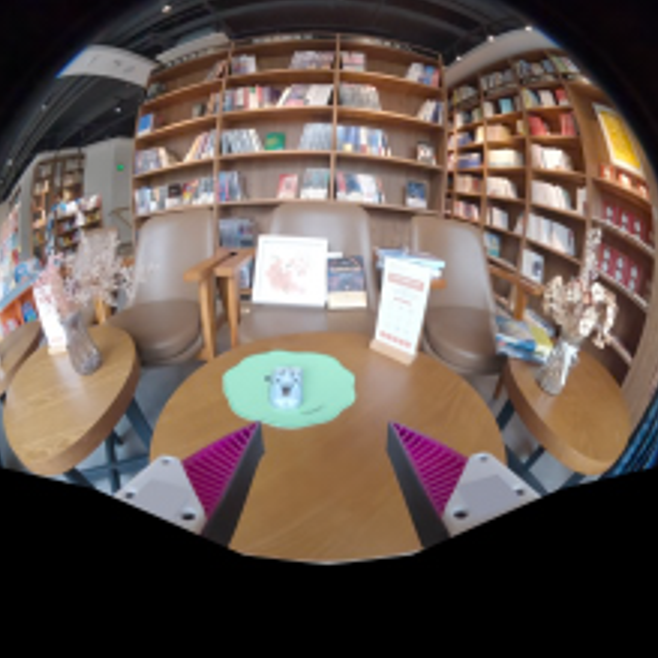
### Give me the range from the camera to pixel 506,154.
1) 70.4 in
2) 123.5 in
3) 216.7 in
1

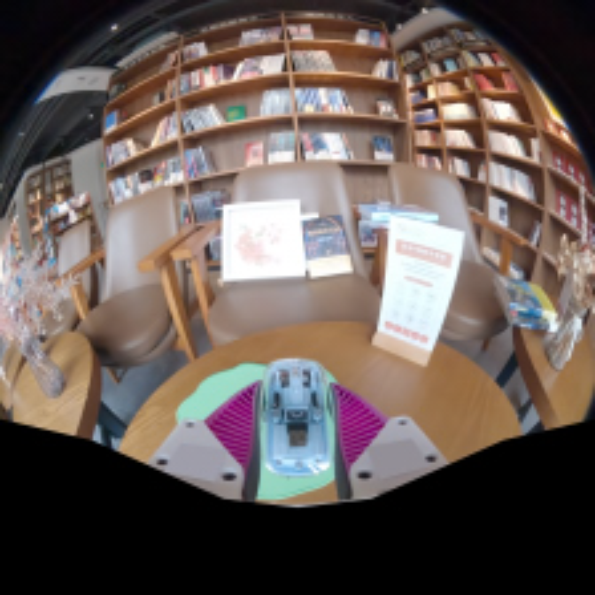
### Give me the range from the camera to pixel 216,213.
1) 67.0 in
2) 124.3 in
1

